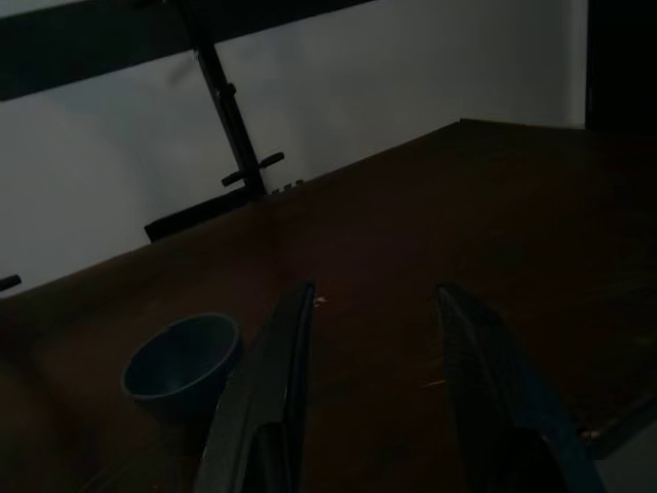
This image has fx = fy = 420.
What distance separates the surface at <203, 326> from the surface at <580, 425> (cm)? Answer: The distance is about 28.0 cm.
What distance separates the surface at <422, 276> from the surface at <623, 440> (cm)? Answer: The distance is about 21.1 cm.
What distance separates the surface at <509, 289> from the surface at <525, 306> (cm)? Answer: The distance is about 2.8 cm.
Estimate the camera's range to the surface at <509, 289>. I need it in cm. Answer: The surface at <509, 289> sits about 36.7 cm away.
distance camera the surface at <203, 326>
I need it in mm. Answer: The depth is 358 mm.
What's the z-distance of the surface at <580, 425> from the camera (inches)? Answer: It's roughly 9.6 in from the lens.
